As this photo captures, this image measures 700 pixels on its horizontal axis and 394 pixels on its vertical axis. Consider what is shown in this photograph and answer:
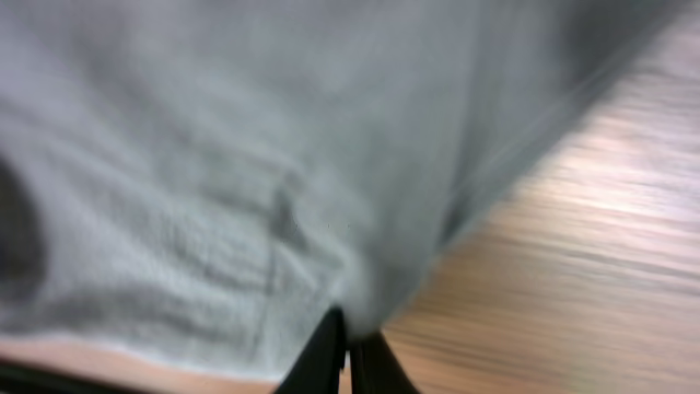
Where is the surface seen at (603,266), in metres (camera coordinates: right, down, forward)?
(0.049, 0.014, 0.068)

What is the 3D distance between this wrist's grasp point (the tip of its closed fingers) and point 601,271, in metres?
0.060

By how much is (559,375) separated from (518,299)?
0.036m

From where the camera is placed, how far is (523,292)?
7.7 centimetres

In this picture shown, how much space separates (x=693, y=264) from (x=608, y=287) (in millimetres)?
14

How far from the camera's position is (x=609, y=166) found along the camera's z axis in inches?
2.19

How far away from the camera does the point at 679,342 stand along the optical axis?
0.077m

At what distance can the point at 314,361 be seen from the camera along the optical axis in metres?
0.064

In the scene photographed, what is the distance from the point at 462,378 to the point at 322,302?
0.049m

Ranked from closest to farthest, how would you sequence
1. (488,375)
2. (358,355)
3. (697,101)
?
(697,101) < (358,355) < (488,375)

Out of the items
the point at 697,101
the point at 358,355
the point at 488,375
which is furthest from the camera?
the point at 488,375

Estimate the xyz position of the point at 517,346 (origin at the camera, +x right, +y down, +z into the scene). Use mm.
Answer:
(44, 39, 91)

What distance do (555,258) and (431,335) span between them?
0.137 ft

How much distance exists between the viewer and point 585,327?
81 millimetres

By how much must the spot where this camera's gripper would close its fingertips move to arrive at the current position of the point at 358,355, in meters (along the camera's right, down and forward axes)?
(0.002, -0.004, -0.027)

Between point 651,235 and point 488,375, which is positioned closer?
point 651,235

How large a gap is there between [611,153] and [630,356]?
0.061 meters

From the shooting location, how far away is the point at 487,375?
10.3cm

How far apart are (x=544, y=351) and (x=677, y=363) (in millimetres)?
28

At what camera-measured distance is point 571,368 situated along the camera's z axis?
9.2 centimetres

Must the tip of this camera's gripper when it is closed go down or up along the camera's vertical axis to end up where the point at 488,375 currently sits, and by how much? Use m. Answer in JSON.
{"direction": "down", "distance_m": 0.018}

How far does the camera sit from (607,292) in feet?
0.237

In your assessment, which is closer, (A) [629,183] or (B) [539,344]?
(A) [629,183]

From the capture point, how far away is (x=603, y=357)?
0.087 metres

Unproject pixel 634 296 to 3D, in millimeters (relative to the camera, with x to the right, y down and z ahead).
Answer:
(58, 20, 71)

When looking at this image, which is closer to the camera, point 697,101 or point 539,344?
point 697,101
